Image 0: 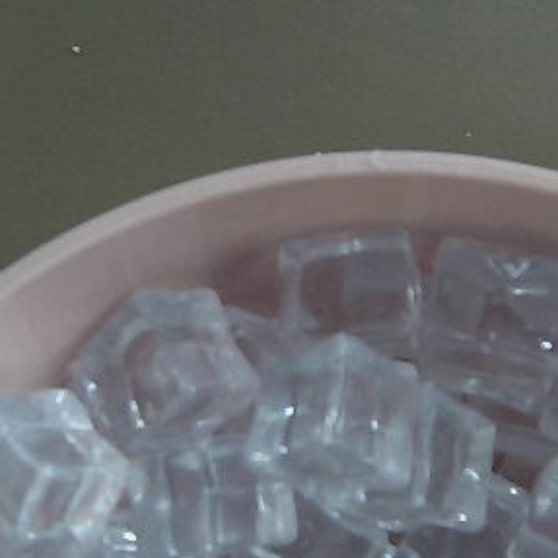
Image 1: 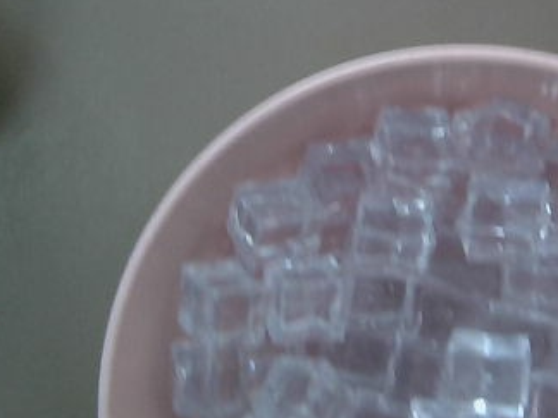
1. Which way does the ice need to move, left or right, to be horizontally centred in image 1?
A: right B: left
B
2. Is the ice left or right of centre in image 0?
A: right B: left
B
